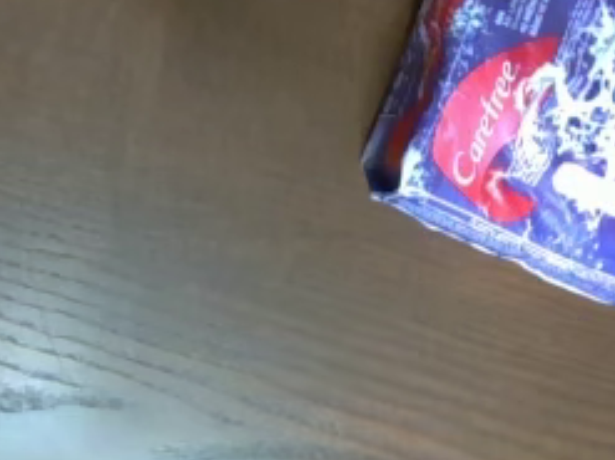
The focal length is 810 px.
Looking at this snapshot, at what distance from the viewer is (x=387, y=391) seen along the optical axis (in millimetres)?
330

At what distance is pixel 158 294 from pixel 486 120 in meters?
0.138

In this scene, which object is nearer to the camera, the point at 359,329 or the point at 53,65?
the point at 53,65

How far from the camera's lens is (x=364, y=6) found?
0.309 meters

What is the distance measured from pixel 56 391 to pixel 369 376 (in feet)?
0.403

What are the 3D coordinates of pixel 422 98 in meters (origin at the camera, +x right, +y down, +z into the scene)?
(0.037, -0.043, 0.267)

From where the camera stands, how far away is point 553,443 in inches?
13.61

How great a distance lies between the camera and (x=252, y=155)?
30.8cm

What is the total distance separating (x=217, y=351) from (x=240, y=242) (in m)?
0.044

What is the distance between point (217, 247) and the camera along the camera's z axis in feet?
1.018

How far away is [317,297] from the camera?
1.048 ft

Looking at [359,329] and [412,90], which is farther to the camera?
[359,329]

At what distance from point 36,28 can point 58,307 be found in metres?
0.104

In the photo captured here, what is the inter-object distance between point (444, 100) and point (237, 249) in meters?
0.101

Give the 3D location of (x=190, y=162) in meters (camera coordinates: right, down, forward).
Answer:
(-0.045, -0.026, 0.304)

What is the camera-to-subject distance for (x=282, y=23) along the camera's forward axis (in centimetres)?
30.4

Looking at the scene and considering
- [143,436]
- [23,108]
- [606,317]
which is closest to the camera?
[23,108]

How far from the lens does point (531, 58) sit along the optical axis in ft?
0.850

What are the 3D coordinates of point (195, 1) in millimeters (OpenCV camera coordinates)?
(-42, -85, 298)

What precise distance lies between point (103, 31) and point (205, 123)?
0.050m

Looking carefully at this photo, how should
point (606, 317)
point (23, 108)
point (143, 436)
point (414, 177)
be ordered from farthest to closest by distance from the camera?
point (606, 317), point (143, 436), point (23, 108), point (414, 177)

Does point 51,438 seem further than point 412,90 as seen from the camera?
Yes

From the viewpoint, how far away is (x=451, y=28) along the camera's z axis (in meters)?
0.260
